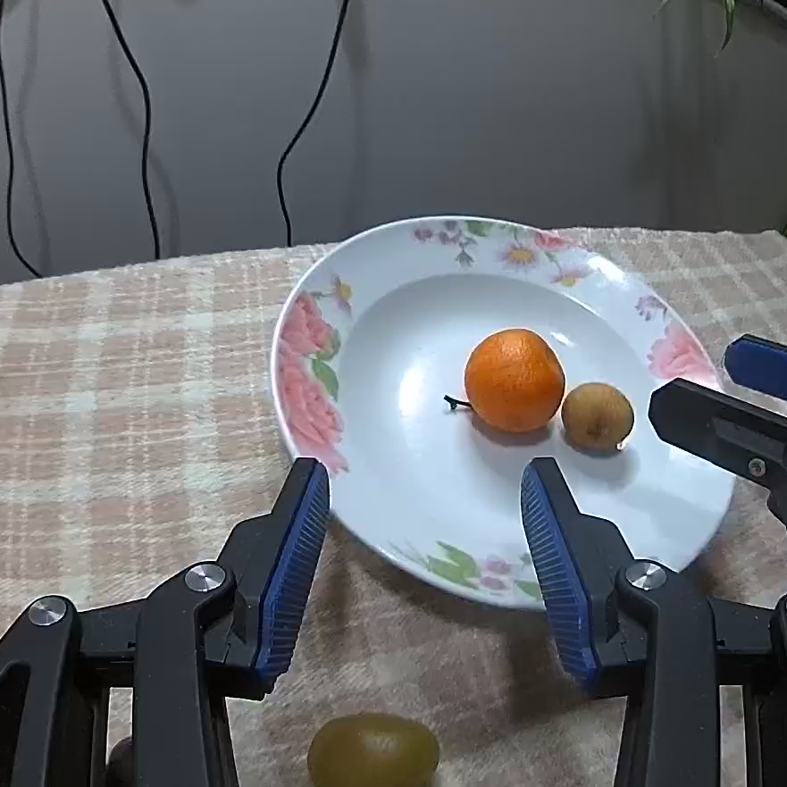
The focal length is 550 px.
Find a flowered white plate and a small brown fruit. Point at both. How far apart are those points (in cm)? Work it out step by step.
Flowered white plate: at (379, 328), depth ≈ 21.6 cm
Small brown fruit: at (597, 416), depth ≈ 19.3 cm
Difference in the image plane ≈ 8.7 cm
Depth difference = 21.6 − 19.3 = 2.3 cm
Distance = √(difference in the image plane² + depth difference²) = √(8.7² + 2.3²) = 9.0 cm
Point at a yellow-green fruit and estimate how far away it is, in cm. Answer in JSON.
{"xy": [369, 763], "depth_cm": 10.0}
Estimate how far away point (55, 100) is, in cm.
30.6
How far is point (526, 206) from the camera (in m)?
0.538
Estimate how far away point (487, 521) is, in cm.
17.3
